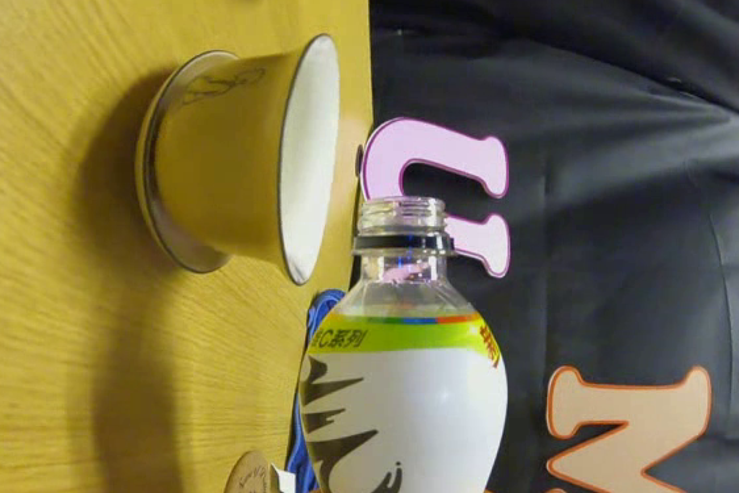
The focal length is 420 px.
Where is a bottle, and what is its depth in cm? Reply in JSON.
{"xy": [400, 375], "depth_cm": 9.4}
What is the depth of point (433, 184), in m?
0.614
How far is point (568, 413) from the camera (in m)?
0.470
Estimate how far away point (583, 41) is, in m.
0.661
